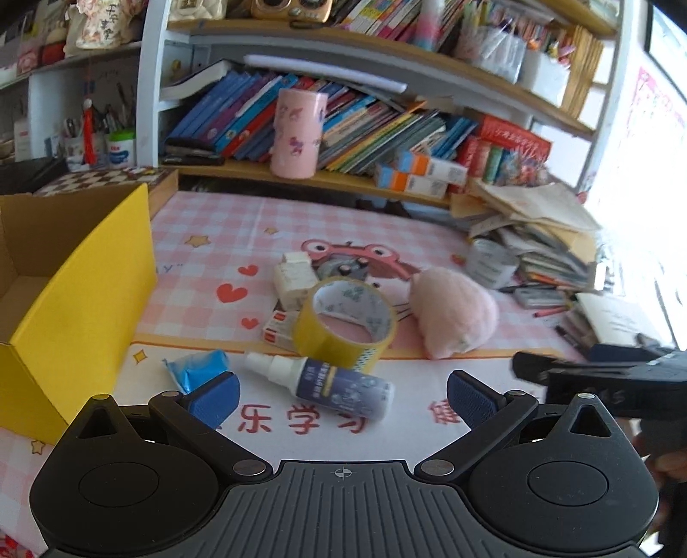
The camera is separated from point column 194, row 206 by 48.5cm.
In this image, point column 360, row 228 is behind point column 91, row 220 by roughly 27.2cm.
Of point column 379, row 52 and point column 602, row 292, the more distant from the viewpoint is point column 379, row 52.
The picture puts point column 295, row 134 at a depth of 49.7cm.
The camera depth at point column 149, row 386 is 21.8cm.
